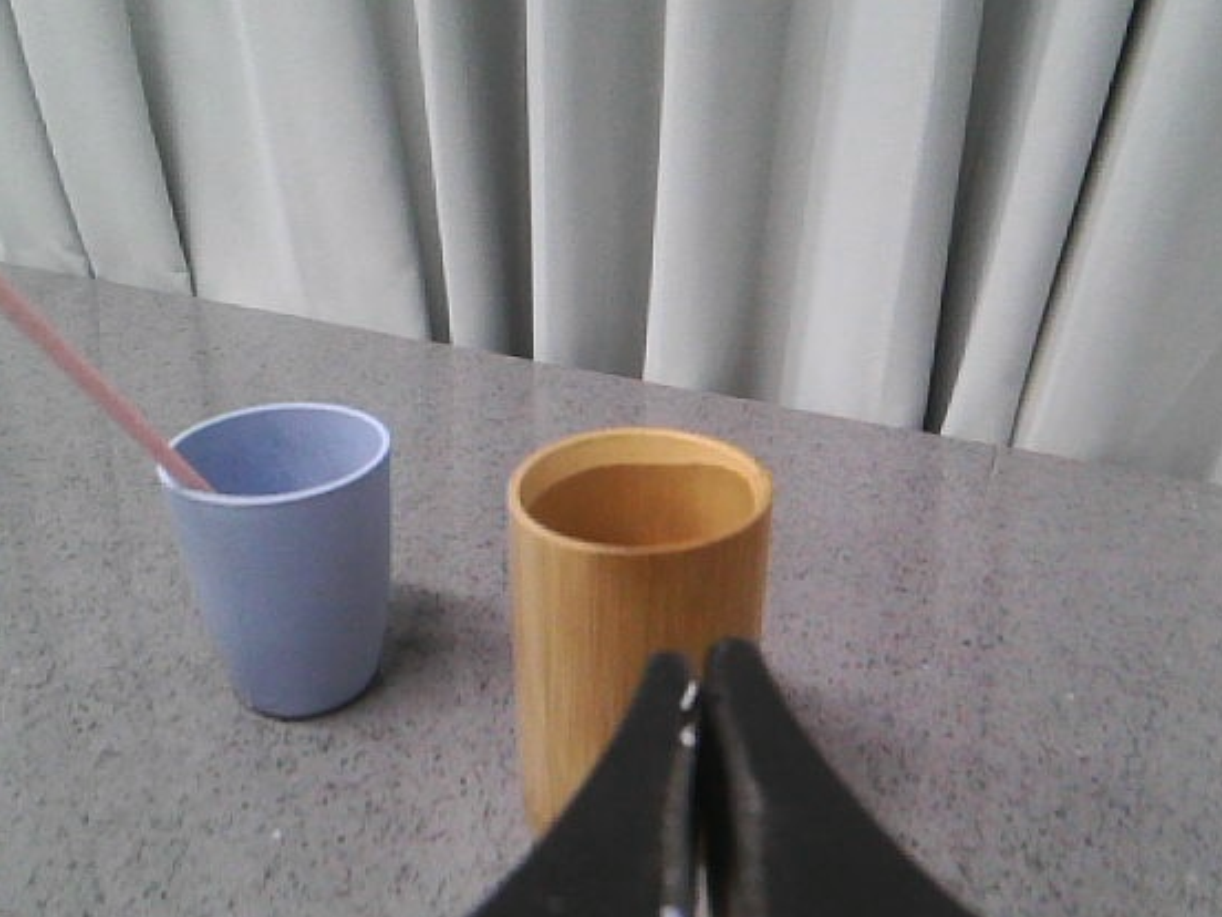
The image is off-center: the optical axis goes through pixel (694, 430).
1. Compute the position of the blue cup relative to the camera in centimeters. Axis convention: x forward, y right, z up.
37.1, -13.8, -4.0
